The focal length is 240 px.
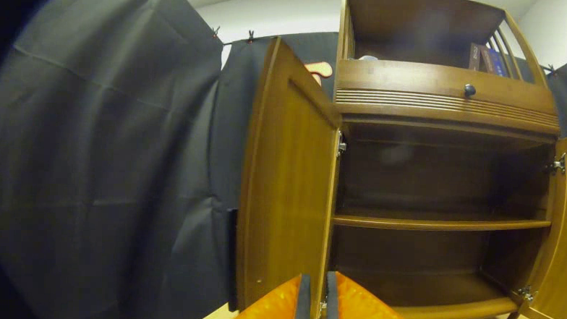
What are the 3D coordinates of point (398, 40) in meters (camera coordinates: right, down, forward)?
(0.468, -0.599, 0.793)

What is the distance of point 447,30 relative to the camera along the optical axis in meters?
0.61

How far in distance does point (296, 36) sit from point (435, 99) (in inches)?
41.01

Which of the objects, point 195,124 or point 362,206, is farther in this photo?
point 195,124

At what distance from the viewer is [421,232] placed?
66.0cm

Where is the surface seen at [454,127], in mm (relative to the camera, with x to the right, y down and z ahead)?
(342, -80, 373)

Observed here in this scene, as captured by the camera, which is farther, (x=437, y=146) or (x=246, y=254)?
(x=437, y=146)

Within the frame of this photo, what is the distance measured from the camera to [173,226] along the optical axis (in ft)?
2.79

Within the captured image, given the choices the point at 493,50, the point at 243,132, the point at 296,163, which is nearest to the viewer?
the point at 296,163

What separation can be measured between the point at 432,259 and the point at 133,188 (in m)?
1.10

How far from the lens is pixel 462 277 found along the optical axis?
1.751ft

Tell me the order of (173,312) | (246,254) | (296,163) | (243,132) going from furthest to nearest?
(243,132), (173,312), (296,163), (246,254)

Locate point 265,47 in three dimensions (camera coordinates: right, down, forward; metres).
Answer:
(-0.128, -0.746, 1.218)

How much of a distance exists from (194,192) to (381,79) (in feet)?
2.87

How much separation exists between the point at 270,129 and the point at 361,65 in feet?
1.25

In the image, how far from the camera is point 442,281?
54.4cm

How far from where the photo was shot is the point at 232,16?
1588 mm

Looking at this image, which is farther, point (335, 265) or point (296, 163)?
point (335, 265)

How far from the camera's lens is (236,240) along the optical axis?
18.2 centimetres

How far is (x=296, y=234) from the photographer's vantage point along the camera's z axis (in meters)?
0.29

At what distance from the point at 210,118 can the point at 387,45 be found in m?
0.91

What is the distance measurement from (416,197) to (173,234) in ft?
3.14

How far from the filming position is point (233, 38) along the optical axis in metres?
1.37
